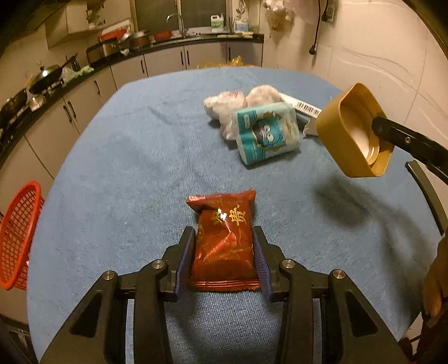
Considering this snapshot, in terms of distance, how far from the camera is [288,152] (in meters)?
0.18

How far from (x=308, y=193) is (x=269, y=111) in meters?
0.09

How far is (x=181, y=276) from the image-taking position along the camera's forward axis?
0.07 m

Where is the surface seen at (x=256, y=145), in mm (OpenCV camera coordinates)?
(32, -39, 159)

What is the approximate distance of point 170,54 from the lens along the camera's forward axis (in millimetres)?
1129

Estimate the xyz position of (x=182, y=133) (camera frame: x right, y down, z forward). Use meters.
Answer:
(-0.051, -0.067, 0.209)

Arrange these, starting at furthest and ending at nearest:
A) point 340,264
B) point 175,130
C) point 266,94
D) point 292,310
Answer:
point 175,130 → point 266,94 → point 340,264 → point 292,310

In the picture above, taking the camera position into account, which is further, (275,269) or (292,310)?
(275,269)

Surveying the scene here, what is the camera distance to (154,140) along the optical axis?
20.2 centimetres

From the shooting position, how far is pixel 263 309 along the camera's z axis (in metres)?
0.09

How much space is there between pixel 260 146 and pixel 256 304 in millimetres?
136

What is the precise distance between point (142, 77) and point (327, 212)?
5.676 feet

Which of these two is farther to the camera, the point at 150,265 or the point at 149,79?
the point at 149,79

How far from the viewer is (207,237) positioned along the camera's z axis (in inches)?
4.01

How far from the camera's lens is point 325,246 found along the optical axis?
0.12 metres

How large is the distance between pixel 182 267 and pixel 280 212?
0.305 feet

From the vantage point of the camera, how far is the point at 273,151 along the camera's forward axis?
0.17 meters

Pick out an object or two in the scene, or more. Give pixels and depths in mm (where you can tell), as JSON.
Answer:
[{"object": "blue cloth-covered table", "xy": [126, 168], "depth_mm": 171}, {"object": "mustard-yellow square plastic tub", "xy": [350, 132]}, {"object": "barcode", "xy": [305, 106], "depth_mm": 186}, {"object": "red plastic mesh basket", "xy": [17, 235]}]
